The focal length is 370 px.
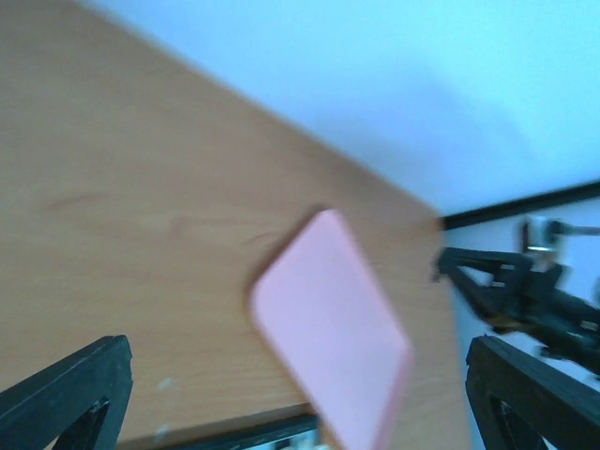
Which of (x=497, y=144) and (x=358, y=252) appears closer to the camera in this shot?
(x=358, y=252)

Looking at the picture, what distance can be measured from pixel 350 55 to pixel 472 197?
21.09 inches

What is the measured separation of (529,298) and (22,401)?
0.381 metres

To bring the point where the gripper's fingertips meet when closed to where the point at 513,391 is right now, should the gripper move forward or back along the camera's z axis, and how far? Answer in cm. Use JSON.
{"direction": "back", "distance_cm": 2.1}

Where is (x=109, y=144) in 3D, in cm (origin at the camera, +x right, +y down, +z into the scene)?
(-16.6, -7.3, 32.2)

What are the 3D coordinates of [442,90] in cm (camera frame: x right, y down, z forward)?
(19.0, -17.9, 47.7)

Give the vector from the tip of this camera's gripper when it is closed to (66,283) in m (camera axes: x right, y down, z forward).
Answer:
(-0.174, 0.008, 0.179)

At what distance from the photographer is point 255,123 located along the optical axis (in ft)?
1.540

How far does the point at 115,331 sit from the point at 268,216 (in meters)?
0.215

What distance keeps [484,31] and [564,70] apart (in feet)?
0.460

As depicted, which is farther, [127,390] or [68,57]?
[68,57]

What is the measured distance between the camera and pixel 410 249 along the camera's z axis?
0.713 metres

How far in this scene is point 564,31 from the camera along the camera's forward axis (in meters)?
0.386

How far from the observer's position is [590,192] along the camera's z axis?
74.6 centimetres

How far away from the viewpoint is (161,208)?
34.6 centimetres

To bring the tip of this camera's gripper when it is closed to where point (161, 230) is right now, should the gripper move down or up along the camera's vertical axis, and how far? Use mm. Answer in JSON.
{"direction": "up", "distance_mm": 31}

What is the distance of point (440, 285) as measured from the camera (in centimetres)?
78.1

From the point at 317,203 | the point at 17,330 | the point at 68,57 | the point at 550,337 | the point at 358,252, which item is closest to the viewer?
the point at 17,330

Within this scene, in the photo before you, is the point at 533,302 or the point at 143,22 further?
the point at 143,22

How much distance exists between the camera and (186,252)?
35.5cm

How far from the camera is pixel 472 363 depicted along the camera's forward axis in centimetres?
9.2

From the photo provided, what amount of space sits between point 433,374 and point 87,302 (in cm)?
60.6

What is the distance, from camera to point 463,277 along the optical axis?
0.375 m

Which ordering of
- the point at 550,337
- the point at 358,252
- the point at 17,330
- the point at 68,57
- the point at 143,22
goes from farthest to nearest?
1. the point at 358,252
2. the point at 143,22
3. the point at 550,337
4. the point at 68,57
5. the point at 17,330

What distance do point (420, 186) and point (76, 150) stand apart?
63.4cm

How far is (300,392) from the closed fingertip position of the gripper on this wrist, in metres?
0.363

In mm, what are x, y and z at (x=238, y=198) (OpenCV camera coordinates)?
(-66, -33, 420)
